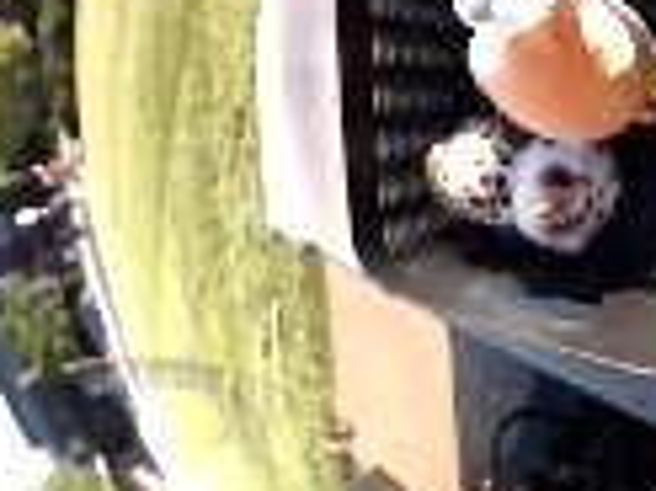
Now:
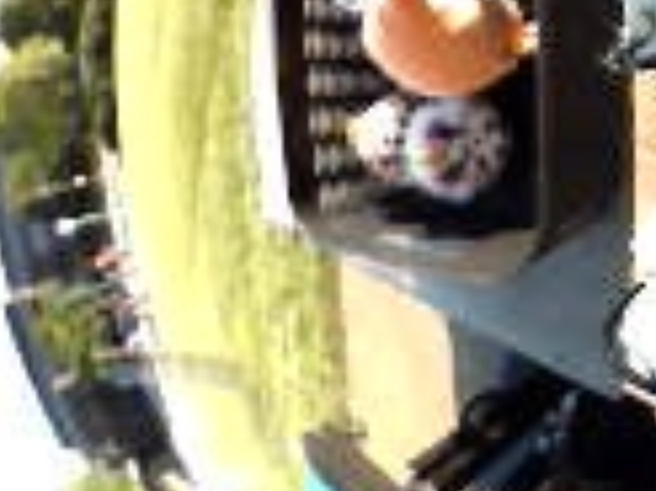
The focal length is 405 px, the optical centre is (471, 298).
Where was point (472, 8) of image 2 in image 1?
[629, 49]
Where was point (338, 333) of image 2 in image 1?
[325, 332]
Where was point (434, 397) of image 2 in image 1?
[432, 398]
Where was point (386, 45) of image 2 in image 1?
[511, 75]
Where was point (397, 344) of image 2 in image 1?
[391, 344]
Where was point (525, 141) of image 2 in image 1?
[632, 188]
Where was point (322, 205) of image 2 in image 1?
[388, 243]
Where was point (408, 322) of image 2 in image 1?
[404, 323]
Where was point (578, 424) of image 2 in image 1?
[620, 446]
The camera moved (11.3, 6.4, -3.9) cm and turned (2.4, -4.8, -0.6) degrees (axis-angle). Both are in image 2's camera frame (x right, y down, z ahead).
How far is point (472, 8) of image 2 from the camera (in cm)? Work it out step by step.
Match in image 1: (629, 49)
Lens distortion: too large to triangulate
Depth ~ 24.3 cm
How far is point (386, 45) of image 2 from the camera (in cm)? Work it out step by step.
Match in image 1: (511, 75)
Lens distortion: too large to triangulate
Depth ~ 26.4 cm
